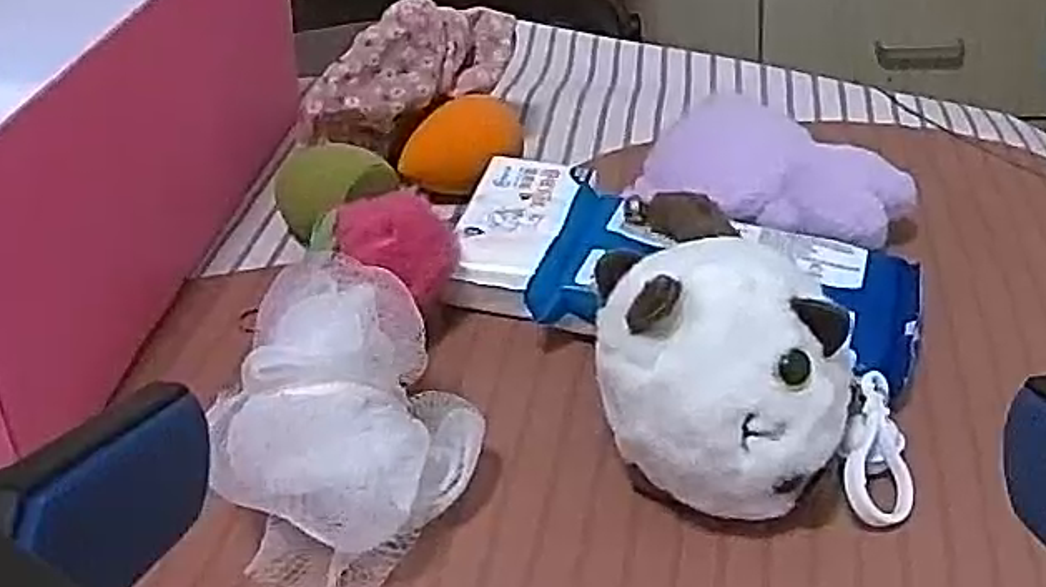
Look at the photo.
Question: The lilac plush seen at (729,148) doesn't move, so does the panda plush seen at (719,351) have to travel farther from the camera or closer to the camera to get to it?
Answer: farther

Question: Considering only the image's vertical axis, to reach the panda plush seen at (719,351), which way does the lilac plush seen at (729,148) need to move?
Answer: down

